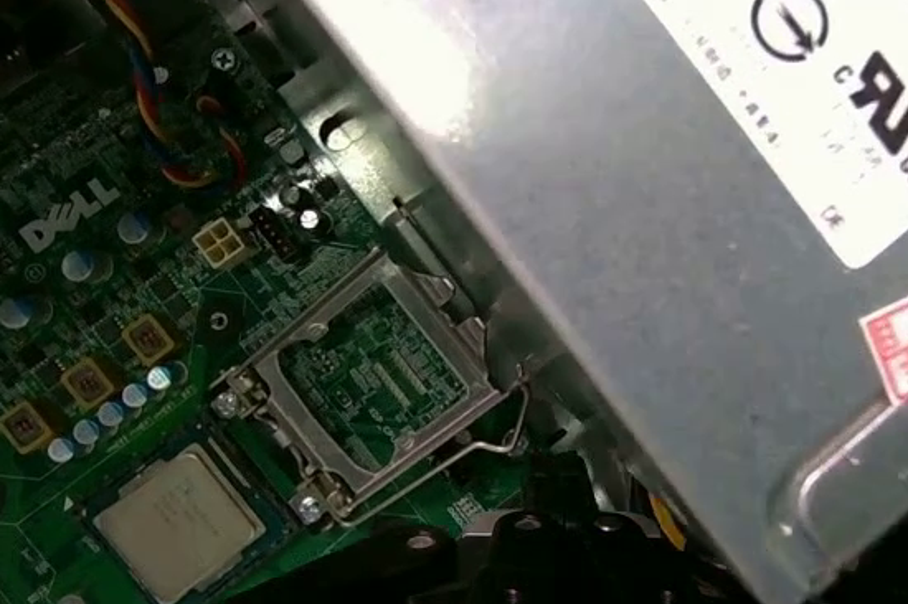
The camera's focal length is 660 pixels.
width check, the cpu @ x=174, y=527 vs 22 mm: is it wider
yep
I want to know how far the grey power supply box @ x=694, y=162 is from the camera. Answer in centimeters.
I'd say 4.5 cm.
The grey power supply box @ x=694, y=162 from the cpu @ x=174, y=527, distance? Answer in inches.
They're about 7.0 in apart.
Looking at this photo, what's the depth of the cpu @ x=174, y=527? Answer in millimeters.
That's 169 mm.
